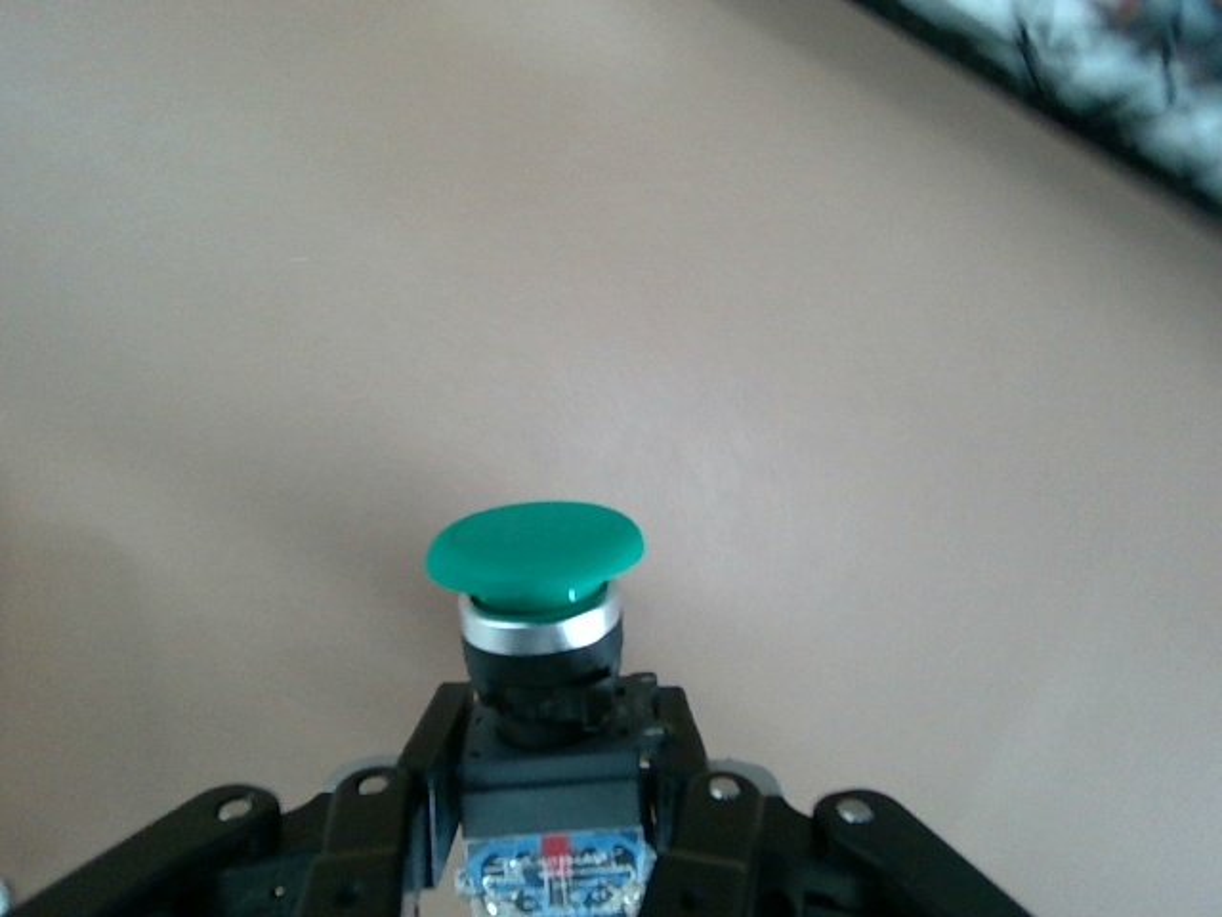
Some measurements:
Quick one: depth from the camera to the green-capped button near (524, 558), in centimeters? 12.6cm
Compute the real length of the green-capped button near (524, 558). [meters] 0.038m
